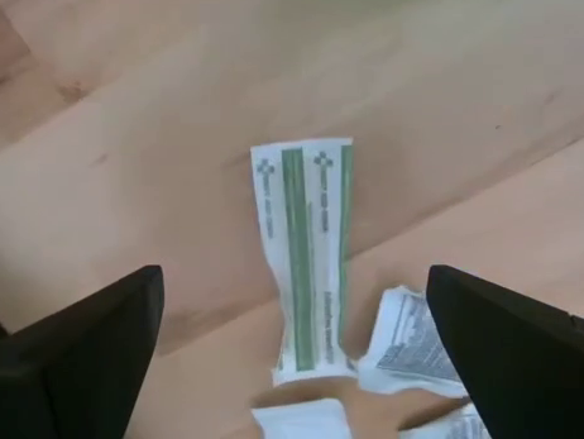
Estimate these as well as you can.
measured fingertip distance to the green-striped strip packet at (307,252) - 3.8 centimetres
